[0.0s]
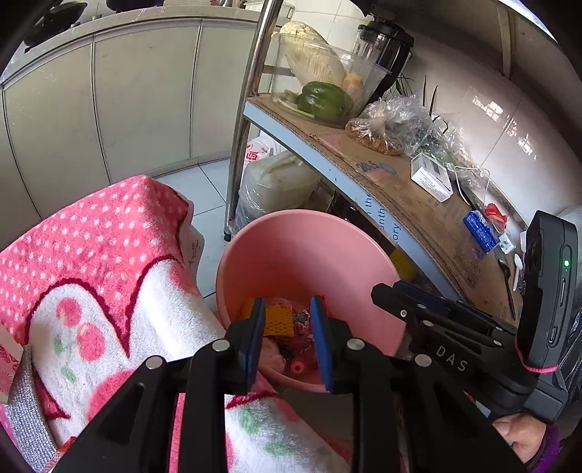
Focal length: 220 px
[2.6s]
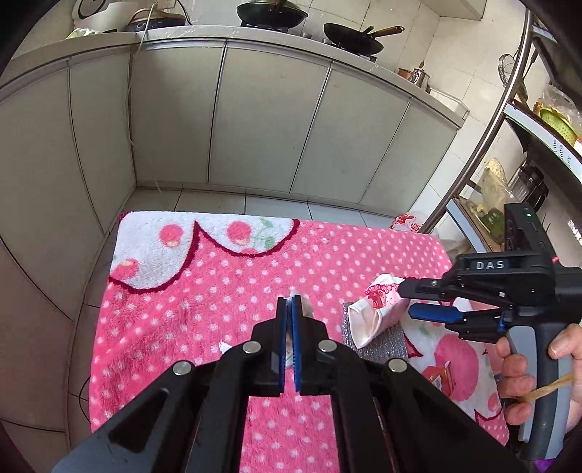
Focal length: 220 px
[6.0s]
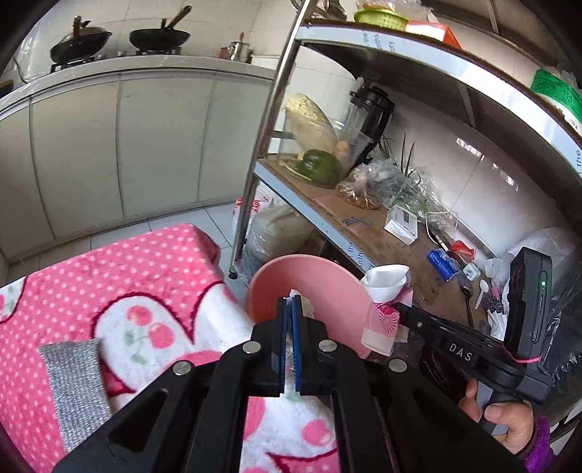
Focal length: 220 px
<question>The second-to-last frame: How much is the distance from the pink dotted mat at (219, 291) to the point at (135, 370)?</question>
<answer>0.115 m</answer>
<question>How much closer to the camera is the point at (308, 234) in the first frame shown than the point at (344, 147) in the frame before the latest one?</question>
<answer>0.589 m</answer>
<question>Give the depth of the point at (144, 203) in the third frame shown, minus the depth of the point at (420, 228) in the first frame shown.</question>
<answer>0.627 m</answer>
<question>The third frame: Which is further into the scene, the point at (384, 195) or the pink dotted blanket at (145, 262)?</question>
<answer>The point at (384, 195)</answer>
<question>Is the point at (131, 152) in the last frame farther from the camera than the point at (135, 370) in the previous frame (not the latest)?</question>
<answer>Yes</answer>
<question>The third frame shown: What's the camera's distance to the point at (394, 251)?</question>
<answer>0.400 m</answer>
